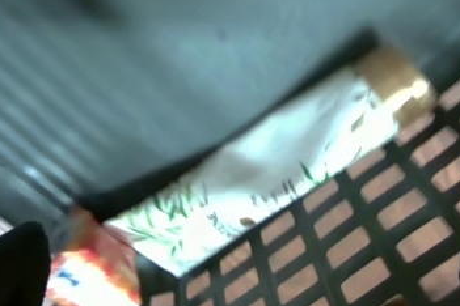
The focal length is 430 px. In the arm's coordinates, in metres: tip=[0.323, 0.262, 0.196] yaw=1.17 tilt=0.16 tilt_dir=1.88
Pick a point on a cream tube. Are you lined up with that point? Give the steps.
Cream tube: pixel (346, 115)
Spot straight below the gripper: (212, 51)
Offset right in the image ≈ 0.073 m
Offset up in the image ≈ -0.029 m
Image right, in the arm's axes = (cos(yaw), sin(yaw)) = (cos(1.17), sin(1.17)) = (0.390, 0.921)
Image up, in the arm's axes = (-sin(yaw), cos(yaw)) = (-0.921, 0.390)
Move = offset right · image right + offset up · image up = 0.073 · (0.390, 0.921) + (-0.029) · (-0.921, 0.390) = (0.055, 0.056) m
New position = tip + move = (0.323, 0.262) + (0.055, 0.056) = (0.378, 0.318) m
Length of the move = √(0.055² + 0.056²) = 0.078 m
Lined up (within 0.02 m)? 0.078 ≥ 0.02, so no
